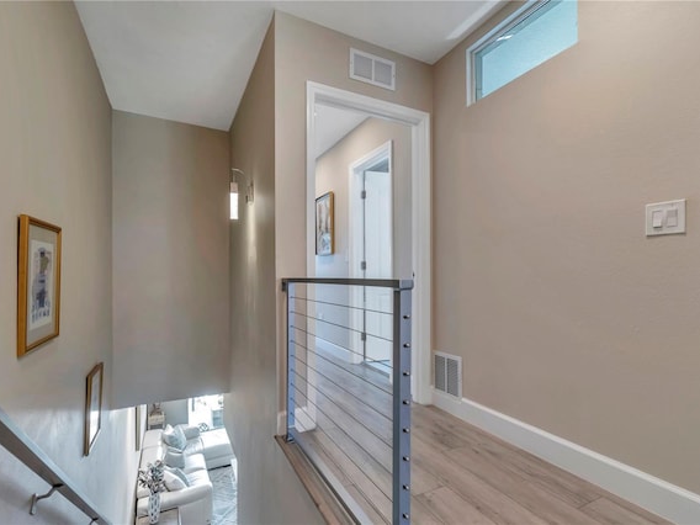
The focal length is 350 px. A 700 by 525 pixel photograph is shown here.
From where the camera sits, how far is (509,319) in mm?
2059

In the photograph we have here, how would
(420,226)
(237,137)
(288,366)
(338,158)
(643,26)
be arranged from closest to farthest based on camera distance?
(643,26)
(288,366)
(420,226)
(237,137)
(338,158)

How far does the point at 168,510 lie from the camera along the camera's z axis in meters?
5.34

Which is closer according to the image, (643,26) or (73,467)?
(643,26)

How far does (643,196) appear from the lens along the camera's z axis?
1.47 meters

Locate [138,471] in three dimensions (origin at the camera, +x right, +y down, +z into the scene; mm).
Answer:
(-3664, 3636, 6255)

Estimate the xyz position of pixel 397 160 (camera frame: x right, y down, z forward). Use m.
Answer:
(0.45, -0.95, 3.27)

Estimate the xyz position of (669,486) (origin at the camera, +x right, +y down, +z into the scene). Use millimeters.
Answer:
(1292, 903, 1364)

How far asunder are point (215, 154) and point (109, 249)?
153cm

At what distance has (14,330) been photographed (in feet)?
4.90

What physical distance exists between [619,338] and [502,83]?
1618mm

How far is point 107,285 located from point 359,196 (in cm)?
273

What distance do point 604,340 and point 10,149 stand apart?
2670 mm

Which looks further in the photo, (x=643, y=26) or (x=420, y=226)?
(x=420, y=226)

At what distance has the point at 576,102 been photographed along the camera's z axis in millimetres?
1729

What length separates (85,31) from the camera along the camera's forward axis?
2.54m

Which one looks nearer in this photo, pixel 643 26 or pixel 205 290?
pixel 643 26

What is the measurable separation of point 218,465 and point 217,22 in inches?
339

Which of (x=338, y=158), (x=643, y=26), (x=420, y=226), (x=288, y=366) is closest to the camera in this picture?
(x=643, y=26)

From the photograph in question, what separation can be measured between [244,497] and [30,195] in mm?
3309

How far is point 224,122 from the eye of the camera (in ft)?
13.3

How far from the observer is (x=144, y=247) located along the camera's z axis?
3.90 m

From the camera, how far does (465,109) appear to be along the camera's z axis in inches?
95.0
